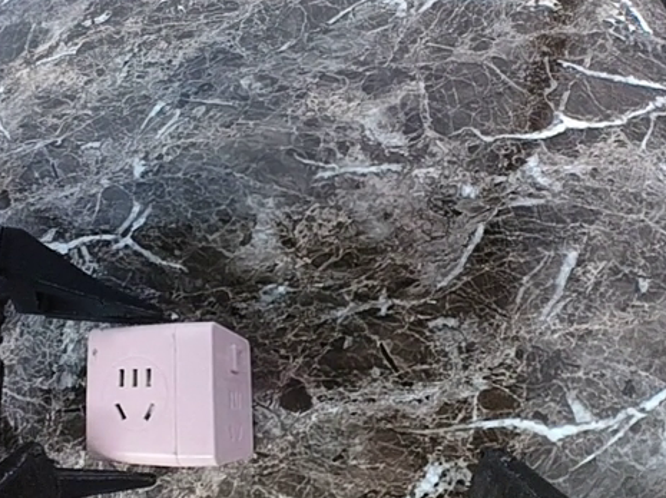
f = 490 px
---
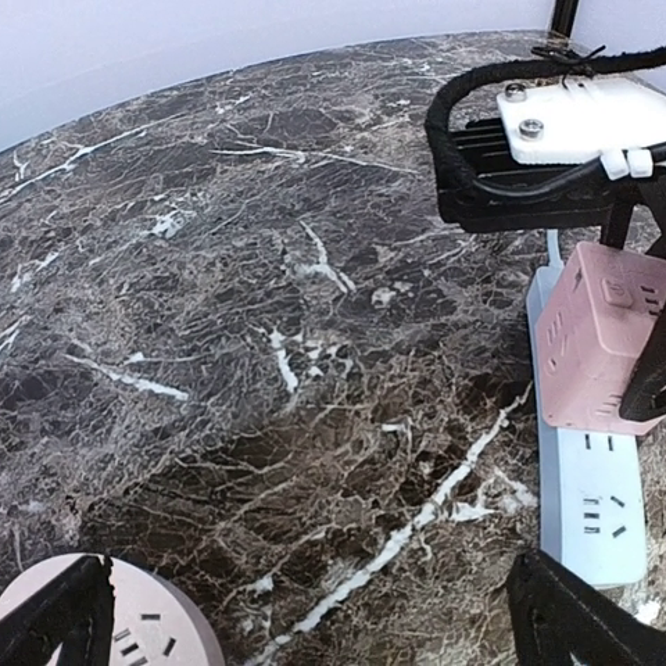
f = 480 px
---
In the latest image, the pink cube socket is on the right.
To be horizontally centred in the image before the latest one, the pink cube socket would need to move right.
